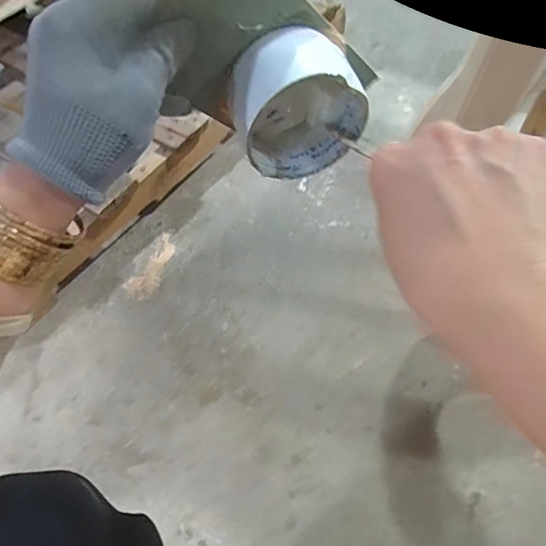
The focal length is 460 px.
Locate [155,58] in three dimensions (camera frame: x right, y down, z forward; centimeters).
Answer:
(-6.0, -11.0, 23.3)

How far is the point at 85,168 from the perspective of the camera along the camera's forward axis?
0.723 feet

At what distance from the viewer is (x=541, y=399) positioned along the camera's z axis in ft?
0.49

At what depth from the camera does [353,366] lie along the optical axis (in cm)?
69.0

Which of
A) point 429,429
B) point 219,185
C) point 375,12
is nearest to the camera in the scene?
point 429,429

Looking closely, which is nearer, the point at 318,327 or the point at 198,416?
the point at 198,416

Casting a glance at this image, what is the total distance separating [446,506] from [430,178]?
0.54 m

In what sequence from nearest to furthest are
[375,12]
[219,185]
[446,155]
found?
1. [446,155]
2. [219,185]
3. [375,12]

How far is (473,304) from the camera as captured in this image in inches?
6.35

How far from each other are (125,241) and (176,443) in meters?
0.39

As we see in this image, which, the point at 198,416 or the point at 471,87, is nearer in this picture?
the point at 471,87

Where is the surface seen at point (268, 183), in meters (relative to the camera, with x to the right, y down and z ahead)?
(-0.008, -0.179, 0.909)

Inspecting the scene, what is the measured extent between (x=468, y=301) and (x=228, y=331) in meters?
0.59

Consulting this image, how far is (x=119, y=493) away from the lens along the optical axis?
0.61m

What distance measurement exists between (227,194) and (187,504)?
0.56 m

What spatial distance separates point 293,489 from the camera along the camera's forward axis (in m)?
0.60

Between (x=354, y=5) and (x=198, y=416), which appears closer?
(x=198, y=416)

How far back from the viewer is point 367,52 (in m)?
1.19

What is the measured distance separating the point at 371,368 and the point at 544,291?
55.6cm

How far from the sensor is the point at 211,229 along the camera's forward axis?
2.811ft

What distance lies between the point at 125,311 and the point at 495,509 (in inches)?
23.85

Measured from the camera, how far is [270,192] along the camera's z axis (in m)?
0.90

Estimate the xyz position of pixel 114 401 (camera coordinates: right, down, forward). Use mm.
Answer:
(-235, 190, 677)
